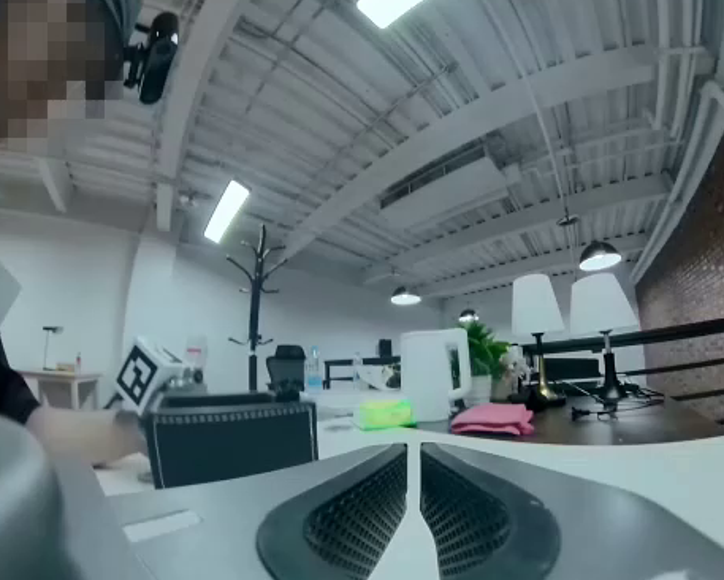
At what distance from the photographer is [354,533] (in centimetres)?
5.9

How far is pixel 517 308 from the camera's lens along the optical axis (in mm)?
626

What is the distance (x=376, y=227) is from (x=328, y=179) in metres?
1.183

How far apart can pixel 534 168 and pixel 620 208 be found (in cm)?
214.3

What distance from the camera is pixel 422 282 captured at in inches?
211.94

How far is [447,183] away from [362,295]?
2945 millimetres

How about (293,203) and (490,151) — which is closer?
(490,151)

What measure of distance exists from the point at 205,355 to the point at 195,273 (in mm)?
1186

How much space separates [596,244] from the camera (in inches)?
77.43

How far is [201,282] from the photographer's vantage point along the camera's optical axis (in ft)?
11.054

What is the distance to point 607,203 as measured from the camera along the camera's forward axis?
2.127 m

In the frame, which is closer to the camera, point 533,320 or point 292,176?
point 533,320

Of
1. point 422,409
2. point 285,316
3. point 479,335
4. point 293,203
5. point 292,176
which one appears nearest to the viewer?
point 422,409

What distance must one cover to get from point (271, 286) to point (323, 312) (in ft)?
3.293

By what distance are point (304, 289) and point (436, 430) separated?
4008mm

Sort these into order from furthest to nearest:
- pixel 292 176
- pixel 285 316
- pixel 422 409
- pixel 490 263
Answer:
pixel 490 263 > pixel 285 316 > pixel 292 176 > pixel 422 409

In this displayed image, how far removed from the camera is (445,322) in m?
4.843

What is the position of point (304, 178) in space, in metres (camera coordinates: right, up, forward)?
(-0.709, 1.344, 2.867)

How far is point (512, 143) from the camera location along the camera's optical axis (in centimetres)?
208.6

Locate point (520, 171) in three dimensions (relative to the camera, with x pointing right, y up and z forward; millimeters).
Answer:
(1551, 1289, 2047)

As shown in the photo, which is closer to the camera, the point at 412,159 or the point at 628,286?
the point at 412,159

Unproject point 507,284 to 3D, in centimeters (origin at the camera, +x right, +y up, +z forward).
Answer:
(296.6, 19.3, 435.6)

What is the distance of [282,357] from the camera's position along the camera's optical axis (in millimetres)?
2707
